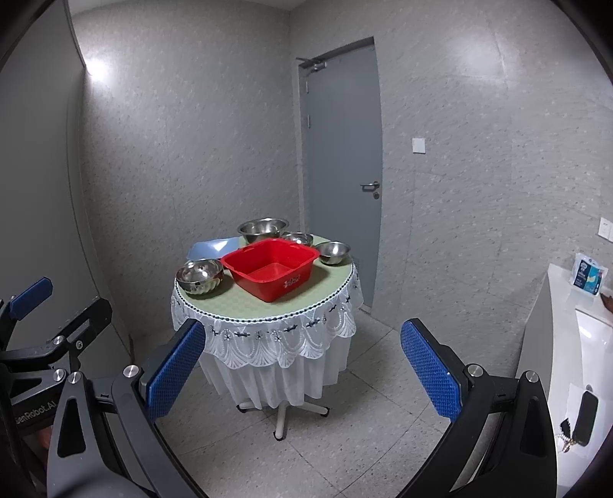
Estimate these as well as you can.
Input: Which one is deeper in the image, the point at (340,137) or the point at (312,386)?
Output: The point at (340,137)
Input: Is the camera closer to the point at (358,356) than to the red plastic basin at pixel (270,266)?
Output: No
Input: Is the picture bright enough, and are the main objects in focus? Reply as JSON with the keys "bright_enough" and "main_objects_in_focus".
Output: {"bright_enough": true, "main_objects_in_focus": true}
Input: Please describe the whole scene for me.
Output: A gripper with blue textured pads reaches into a small room with grey walls and a closed grey door. Several metal bowls and a red basin sit together in the middle of the room, and a white counter with a sink runs along the right side.
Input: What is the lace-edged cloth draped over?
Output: The lace-edged cloth is draped over a round table.
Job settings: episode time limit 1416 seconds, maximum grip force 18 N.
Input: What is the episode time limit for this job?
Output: 1416 seconds
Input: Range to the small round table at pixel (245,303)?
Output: Around 2.0 ft
